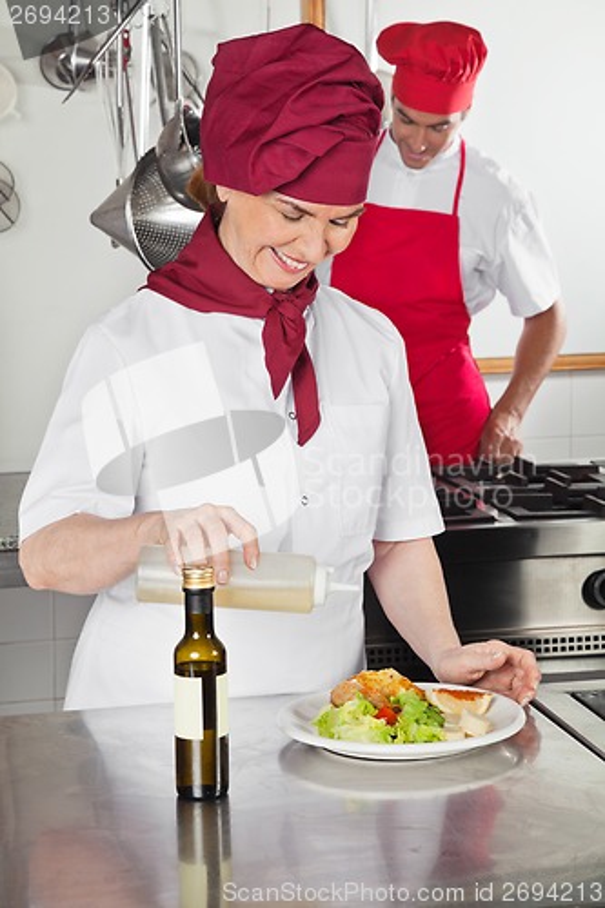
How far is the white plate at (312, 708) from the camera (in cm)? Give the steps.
Edges: (280, 721), (524, 724)
Physical size ≈ 26.2 cm
Size in pixels = sqrt((524 - 280)^2 + (724 - 721)^2) = 244 px
Focal length ≈ 1830 px
Depth = focal length * physical size / size in pixels = 1830 * 26.2 / 244 = 196.5 cm
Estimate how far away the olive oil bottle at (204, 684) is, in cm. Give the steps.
Edges: (199, 566), (202, 800)
Physical size ≈ 23.4 cm
Size in pixels = sqrt((202 - 199)^2 + (800 - 566)^2) = 234 px
Depth = focal length * physical size / size in pixels = 1830 * 23.4 / 234 = 183.0 cm
